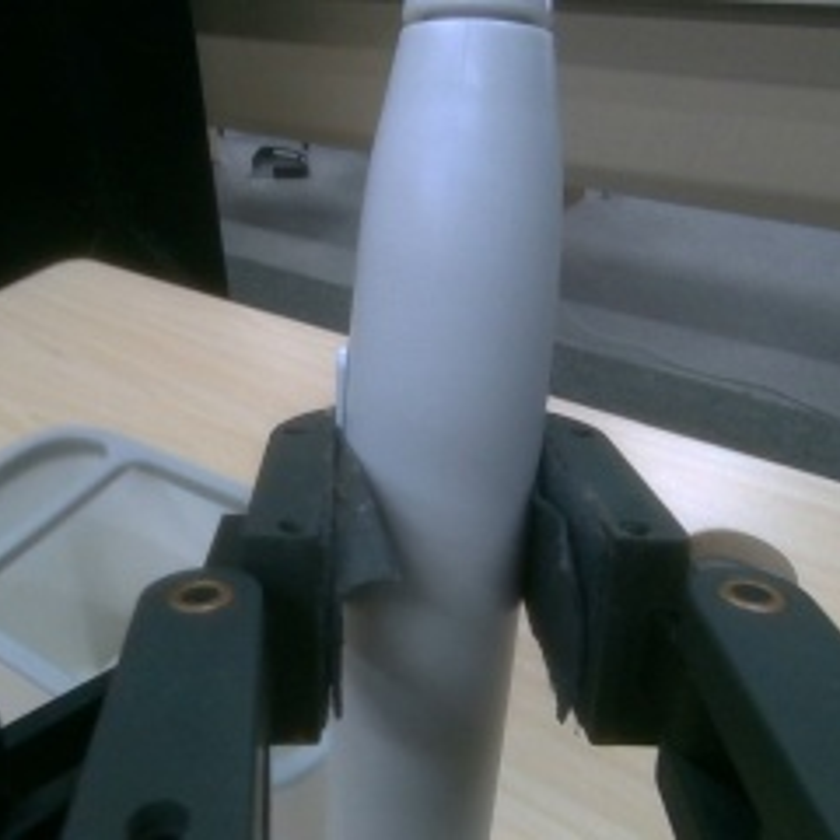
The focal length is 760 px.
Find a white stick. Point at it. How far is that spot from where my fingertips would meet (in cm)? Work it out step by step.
Where the fingertips would meet: at (419, 463), depth ≈ 11.2 cm
White stick: at (460, 222), depth ≈ 8.4 cm
Forward = object depth - fingertip depth = 8.4 - 11.2 = -2.8 cm
Right of the fingertips ≈ 0.2 cm
Down from the fingertips ≈ -2.8 cm
Distance = √(forward² + right² + down²) = √((-2.8)² + 0.2² + (-2.8)²) = 4.0 cm
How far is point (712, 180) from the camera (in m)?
1.37
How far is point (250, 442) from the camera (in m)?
0.43
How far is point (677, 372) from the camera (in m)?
1.56
